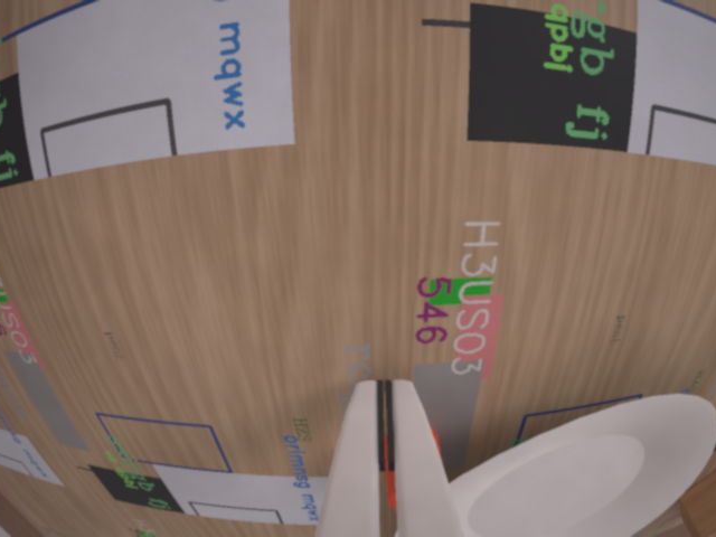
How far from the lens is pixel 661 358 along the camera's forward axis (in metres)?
0.12

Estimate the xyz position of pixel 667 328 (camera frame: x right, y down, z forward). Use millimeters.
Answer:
(109, 22, 110)

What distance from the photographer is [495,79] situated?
0.08m

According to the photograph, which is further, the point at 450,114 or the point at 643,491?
the point at 643,491

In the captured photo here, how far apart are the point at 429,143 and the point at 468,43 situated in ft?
0.08

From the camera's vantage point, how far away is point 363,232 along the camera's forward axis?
0.10 m

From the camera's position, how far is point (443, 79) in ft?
0.26

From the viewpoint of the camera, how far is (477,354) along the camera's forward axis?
0.11 meters

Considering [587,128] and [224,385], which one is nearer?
[587,128]

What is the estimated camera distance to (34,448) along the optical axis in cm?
15.0

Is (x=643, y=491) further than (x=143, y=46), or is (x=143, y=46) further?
(x=643, y=491)

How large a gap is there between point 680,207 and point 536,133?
0.183ft

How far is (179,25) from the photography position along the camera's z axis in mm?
74

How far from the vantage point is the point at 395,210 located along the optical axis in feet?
0.31

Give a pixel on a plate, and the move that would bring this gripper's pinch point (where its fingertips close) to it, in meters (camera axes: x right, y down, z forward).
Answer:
[592,472], offset (0.096, 0.058, 0.027)

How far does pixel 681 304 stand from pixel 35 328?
231 millimetres

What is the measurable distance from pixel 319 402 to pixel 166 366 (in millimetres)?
51

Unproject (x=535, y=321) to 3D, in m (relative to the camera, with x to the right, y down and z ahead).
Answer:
(0.052, 0.016, 0.108)
